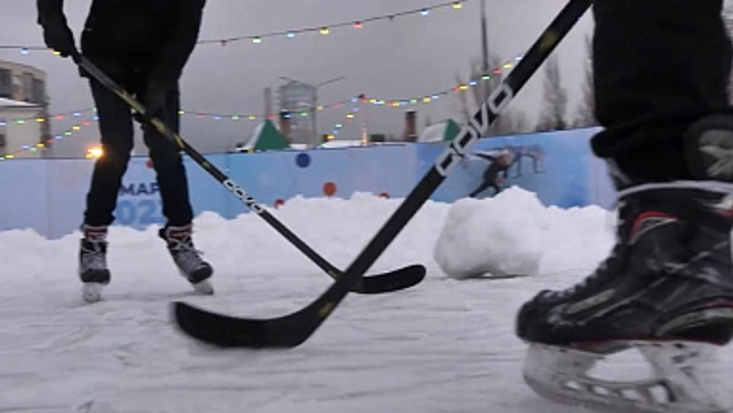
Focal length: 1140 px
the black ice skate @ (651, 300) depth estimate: 5.0 feet
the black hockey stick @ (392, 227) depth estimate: 6.2 feet
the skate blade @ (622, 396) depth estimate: 5.1 feet
